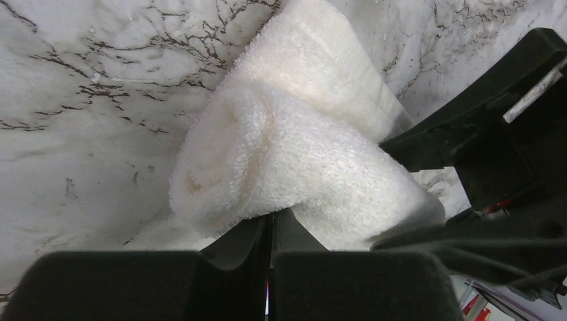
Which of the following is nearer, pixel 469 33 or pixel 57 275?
pixel 57 275

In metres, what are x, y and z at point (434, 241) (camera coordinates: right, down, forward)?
(0.077, 0.040, 0.149)

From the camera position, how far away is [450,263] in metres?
0.168

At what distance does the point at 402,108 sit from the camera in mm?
195

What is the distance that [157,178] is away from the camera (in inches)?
5.11

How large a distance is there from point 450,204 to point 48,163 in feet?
1.439

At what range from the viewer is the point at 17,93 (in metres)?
0.090

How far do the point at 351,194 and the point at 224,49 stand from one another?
0.085m

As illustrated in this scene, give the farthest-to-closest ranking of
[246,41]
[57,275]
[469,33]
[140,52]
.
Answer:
1. [469,33]
2. [246,41]
3. [140,52]
4. [57,275]

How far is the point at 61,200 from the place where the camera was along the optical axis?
0.360ft

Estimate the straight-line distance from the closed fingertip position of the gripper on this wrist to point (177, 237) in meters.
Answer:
0.053

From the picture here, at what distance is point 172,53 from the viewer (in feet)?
0.365

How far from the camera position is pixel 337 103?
0.152 m

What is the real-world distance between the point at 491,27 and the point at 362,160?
9.03 inches

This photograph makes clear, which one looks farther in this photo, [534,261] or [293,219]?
[534,261]

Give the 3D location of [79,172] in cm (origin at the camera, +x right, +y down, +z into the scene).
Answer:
(-7.9, 0.3, 11.0)

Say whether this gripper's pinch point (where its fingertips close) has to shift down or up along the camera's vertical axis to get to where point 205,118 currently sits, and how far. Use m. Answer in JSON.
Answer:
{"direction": "up", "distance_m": 0.038}

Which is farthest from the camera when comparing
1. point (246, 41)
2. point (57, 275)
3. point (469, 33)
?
point (469, 33)

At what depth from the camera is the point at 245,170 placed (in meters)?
0.109

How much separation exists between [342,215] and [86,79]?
11.7 cm

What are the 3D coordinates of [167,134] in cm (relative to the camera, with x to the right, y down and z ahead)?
(-5.1, -1.3, 12.4)

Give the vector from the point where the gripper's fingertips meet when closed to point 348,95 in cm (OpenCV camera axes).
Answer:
(4.0, -5.4, 0.4)

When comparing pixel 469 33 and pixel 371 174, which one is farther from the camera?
pixel 469 33

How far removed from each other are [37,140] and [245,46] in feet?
0.280

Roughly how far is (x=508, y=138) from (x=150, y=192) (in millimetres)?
200

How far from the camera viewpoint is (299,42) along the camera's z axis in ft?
0.414

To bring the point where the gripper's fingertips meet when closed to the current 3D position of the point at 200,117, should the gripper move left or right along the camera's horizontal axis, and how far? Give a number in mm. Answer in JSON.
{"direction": "left", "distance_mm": 30}
